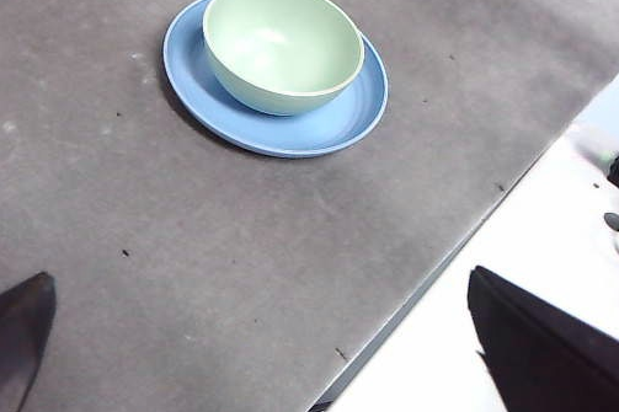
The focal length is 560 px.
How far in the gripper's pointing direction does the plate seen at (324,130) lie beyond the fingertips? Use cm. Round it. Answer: Still 35 cm.
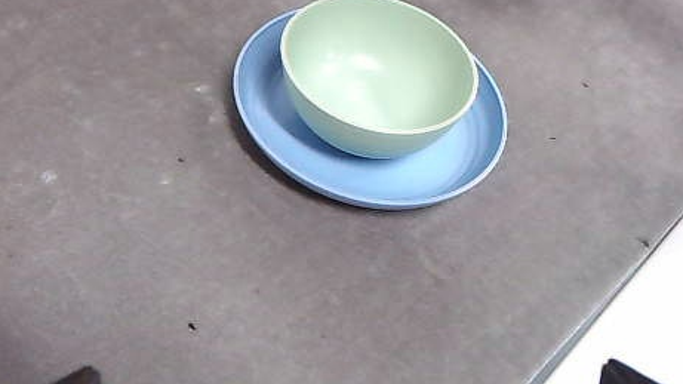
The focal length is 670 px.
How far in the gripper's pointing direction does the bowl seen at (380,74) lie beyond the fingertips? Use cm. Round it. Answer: Still 43 cm.
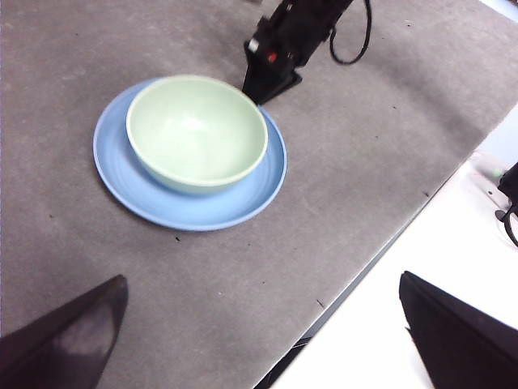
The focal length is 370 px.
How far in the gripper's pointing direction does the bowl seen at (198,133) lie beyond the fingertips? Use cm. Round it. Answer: Still 33 cm.
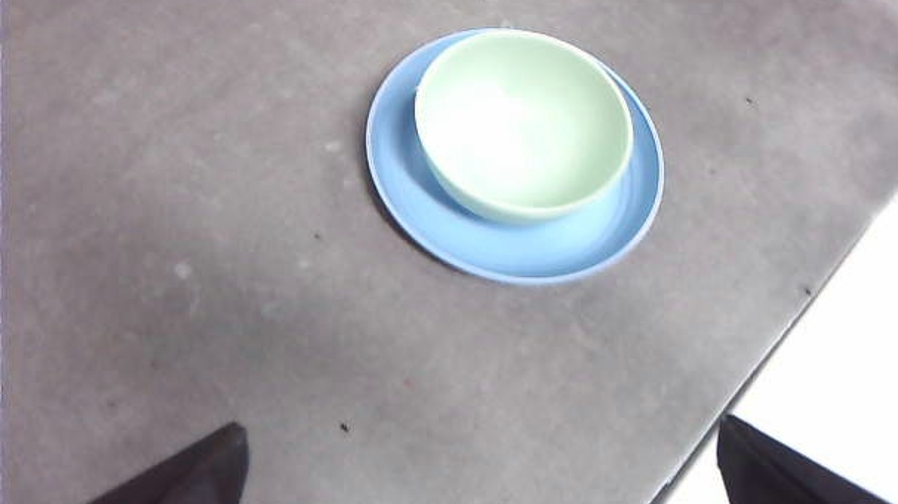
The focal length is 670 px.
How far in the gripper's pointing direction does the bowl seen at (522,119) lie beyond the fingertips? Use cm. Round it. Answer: Still 39 cm.
